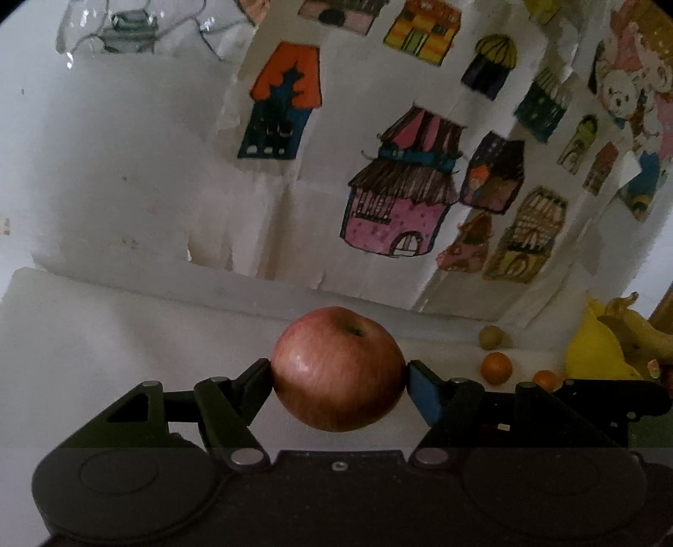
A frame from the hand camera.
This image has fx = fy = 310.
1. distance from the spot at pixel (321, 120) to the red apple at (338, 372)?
approximately 145 millimeters
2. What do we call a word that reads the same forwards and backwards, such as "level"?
A word that reads the same in both directions is called a palindrome.
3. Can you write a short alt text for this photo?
A black gripper holds a piece of fruit in front of a wall with colourful drawings of little houses.
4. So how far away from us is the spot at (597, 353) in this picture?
approximately 261 millimeters
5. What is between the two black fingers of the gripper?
An apple is between the gripper's two fingers.
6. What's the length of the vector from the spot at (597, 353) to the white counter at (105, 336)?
approximately 458 millimeters
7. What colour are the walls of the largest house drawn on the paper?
The walls of the largest drawn house are pink.
